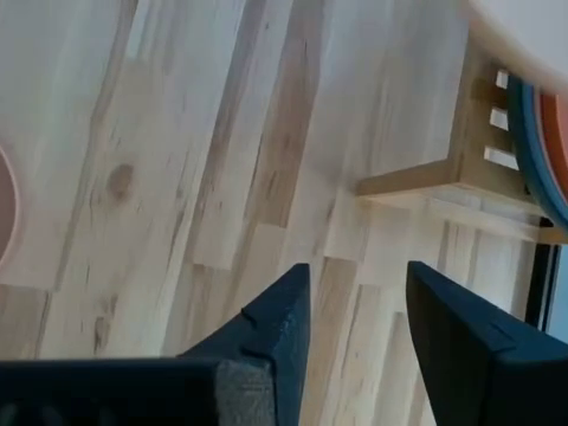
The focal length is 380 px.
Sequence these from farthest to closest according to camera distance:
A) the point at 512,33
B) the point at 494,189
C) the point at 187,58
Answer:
the point at 187,58
the point at 494,189
the point at 512,33

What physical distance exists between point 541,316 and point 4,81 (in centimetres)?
58.8

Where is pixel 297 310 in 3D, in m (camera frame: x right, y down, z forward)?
(0.003, 0.020, 0.077)

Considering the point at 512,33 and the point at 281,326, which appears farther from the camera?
the point at 512,33

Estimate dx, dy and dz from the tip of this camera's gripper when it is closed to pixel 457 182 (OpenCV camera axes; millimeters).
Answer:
(89, -38, 129)

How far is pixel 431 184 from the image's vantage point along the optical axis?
26.6 cm

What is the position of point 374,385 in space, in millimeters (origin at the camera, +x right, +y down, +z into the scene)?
(96, 182, 397)

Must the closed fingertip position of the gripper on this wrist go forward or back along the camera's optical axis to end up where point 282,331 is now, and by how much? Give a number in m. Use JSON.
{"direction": "back", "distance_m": 0.041}

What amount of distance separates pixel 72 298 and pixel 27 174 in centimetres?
10.7

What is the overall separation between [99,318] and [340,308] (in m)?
0.219

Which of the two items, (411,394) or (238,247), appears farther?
(411,394)

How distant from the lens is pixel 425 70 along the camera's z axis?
419 mm

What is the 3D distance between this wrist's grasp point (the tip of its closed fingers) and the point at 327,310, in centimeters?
29.2

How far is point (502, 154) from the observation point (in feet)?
0.800

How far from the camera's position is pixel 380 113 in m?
0.404

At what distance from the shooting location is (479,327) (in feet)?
0.214

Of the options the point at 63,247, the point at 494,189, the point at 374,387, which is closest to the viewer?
the point at 494,189

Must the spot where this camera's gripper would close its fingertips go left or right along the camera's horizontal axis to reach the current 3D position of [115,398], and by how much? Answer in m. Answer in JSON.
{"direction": "left", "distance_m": 0.038}

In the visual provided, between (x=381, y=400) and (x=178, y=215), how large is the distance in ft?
0.929

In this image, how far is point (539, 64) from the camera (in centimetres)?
12.8

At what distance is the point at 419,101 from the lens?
41.6 centimetres

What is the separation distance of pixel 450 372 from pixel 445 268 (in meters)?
0.377

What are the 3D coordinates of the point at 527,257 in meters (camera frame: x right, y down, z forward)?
(0.303, 0.055, 0.446)

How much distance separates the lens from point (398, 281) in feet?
1.330

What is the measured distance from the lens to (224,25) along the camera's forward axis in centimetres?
36.9

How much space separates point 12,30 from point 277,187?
249 mm
